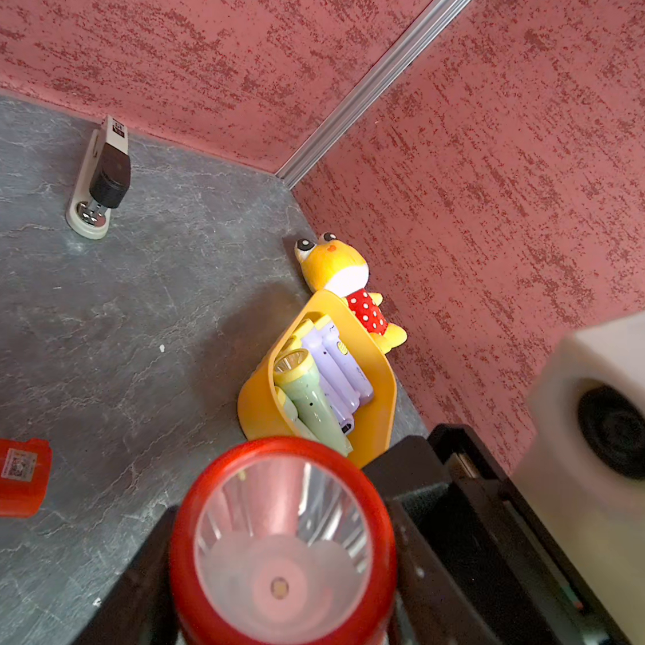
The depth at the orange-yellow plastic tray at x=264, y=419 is 344 millimeters.
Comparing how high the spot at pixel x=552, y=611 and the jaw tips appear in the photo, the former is lower.
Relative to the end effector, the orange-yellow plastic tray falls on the left.
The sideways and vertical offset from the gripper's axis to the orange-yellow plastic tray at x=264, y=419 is 15 millimeters to the left and 154 millimeters down.
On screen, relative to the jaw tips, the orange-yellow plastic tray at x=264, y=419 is higher.
